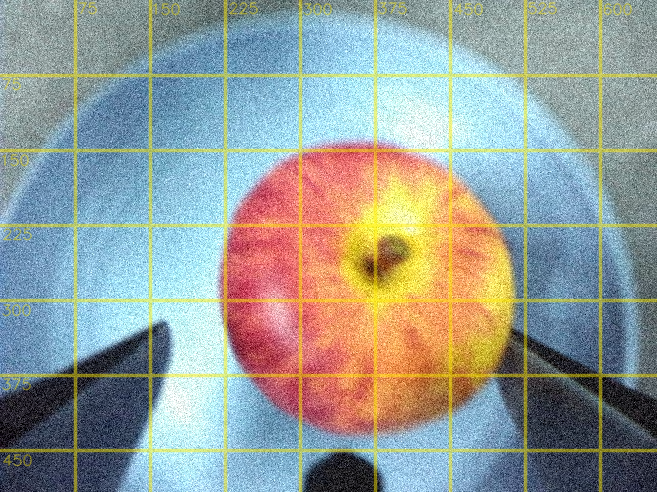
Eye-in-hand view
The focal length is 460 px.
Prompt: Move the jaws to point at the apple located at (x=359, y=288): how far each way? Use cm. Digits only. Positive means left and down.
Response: [-0.5, -3.0]

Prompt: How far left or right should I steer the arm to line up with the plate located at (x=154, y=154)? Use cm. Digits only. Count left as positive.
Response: 7.1

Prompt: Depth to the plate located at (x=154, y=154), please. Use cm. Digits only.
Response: 18.1

